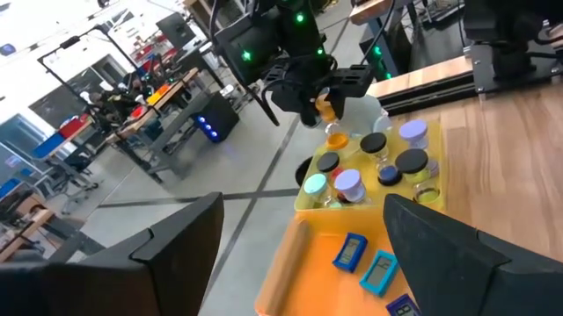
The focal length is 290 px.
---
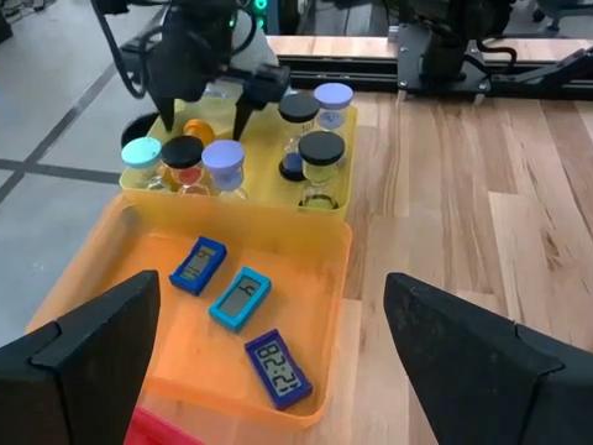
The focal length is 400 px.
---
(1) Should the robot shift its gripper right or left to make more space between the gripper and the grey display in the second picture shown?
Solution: right
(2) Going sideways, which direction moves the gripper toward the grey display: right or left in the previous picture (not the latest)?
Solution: right
